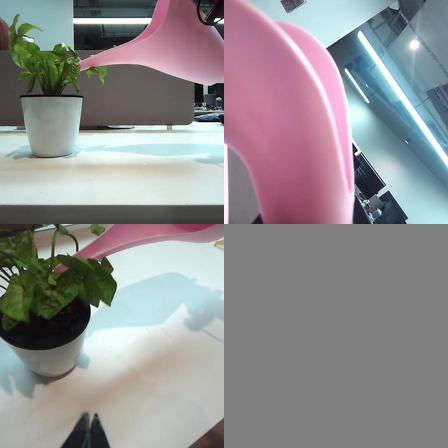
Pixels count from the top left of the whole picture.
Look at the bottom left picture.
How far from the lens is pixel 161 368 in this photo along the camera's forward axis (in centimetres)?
40.9

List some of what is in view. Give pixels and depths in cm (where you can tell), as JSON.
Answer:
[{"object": "plant", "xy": [43, 293], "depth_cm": 21.6}, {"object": "spout", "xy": [145, 235]}]

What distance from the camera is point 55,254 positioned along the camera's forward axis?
1.989ft

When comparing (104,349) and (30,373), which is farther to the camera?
(104,349)

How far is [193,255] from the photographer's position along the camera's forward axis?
0.683 meters

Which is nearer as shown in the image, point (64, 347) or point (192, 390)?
point (64, 347)

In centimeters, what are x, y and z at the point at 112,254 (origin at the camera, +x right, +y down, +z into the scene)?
(0.1, -24.3, 63.9)

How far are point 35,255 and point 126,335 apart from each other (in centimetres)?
26.1

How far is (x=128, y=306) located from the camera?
50.6 centimetres

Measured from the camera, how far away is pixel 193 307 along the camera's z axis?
52.7cm

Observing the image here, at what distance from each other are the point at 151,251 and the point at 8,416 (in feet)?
1.951

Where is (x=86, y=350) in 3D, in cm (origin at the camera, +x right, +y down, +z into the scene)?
(-5.0, 2.8, 41.7)

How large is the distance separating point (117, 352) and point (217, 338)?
229 mm

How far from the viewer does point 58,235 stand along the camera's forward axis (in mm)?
670

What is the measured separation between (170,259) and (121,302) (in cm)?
26.5

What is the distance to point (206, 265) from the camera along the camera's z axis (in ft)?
2.147

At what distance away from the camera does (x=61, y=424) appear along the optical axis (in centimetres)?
32.7

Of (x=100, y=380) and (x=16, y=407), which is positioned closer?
(x=16, y=407)
